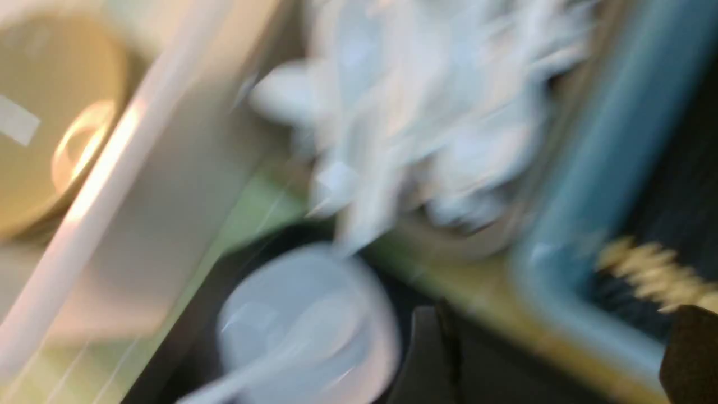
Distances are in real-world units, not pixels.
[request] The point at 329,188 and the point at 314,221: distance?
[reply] about 120 mm
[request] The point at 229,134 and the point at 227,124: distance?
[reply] about 11 mm
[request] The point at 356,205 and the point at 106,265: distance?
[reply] about 195 mm
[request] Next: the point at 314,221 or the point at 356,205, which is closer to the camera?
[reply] the point at 356,205
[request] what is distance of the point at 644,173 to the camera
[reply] about 313 mm
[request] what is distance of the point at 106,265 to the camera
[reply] about 357 mm
